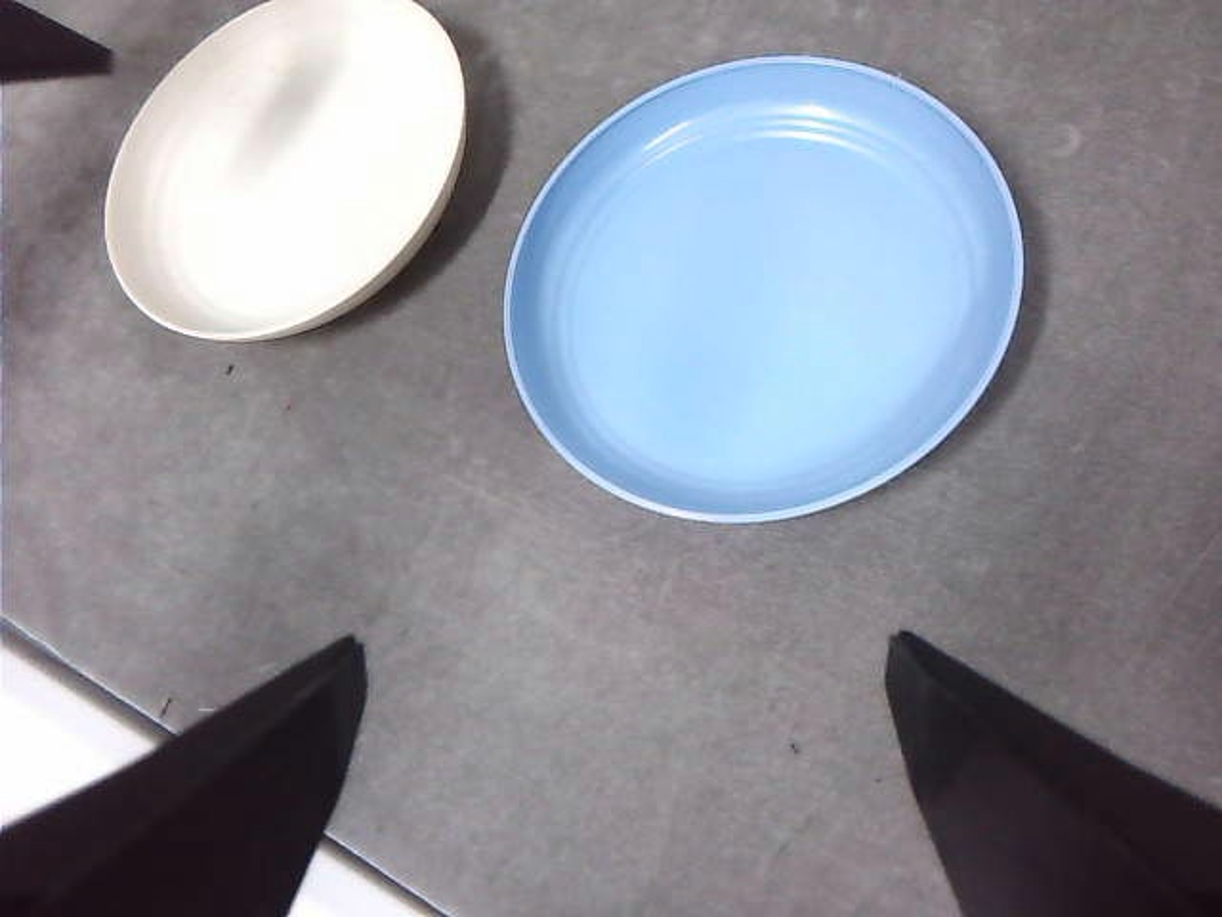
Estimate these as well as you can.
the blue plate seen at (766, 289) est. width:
20 centimetres
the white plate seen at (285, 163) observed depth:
45 centimetres
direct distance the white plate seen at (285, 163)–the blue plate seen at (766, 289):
26 centimetres
